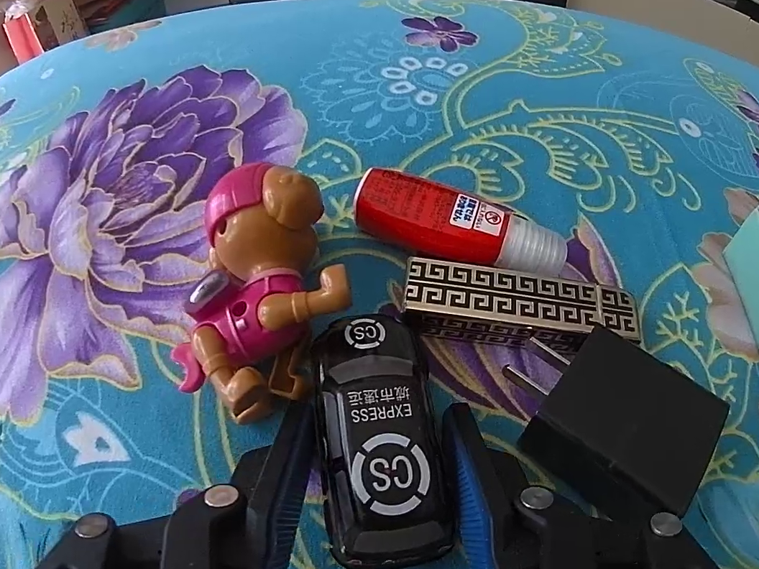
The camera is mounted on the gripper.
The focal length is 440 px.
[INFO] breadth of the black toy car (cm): 3
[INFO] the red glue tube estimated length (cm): 8
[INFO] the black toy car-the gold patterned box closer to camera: black toy car
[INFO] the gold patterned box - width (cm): 2
